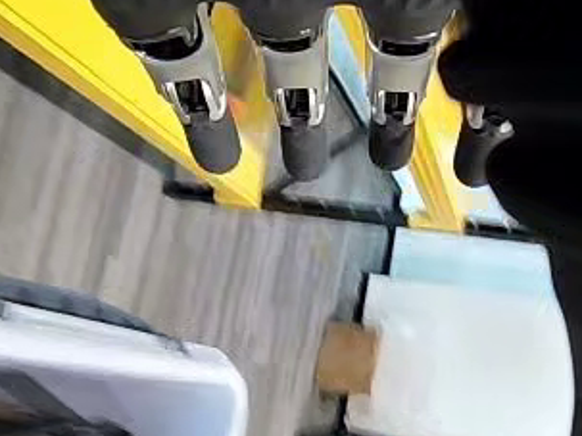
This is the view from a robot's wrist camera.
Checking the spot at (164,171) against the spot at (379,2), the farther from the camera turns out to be the spot at (164,171).
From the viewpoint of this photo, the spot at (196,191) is 110.6 cm away.
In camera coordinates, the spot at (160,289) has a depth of 104.7 cm.
